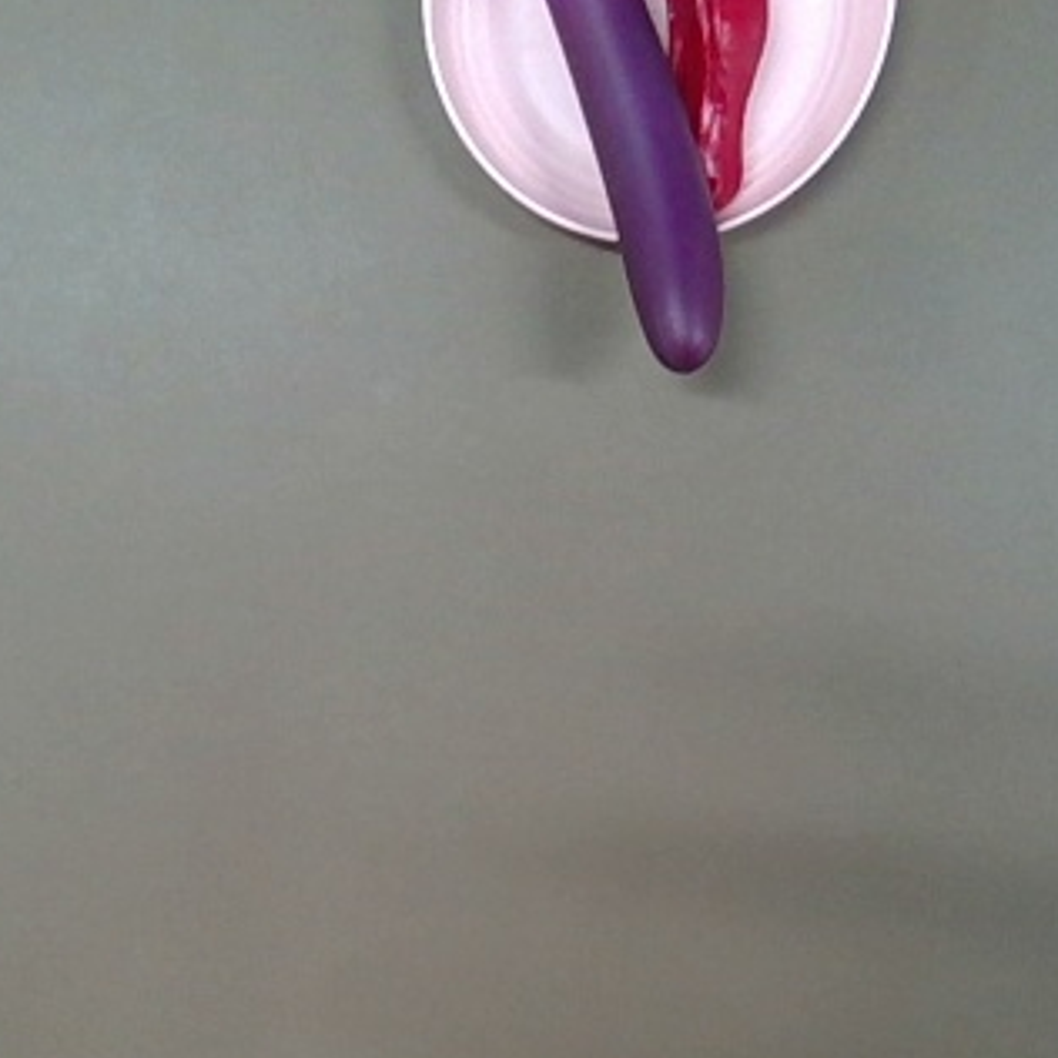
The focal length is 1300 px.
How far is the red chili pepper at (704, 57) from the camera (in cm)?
52.9
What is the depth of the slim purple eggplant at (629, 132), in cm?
52.8
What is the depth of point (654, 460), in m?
0.612
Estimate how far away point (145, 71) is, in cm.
58.4
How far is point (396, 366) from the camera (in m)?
0.608
